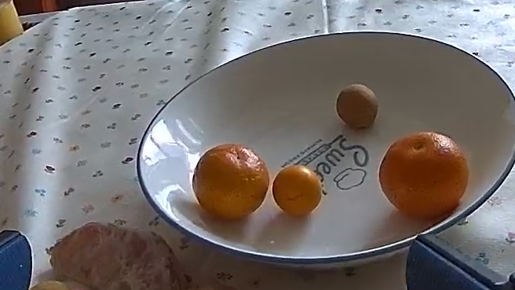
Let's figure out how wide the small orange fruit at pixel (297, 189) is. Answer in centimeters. approx. 2.6 centimeters
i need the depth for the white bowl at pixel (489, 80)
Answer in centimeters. approx. 30.6 centimeters
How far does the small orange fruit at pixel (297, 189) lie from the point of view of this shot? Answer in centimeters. approx. 28.7 centimeters
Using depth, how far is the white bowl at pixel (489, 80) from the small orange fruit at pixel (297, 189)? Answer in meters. approx. 0.128 meters
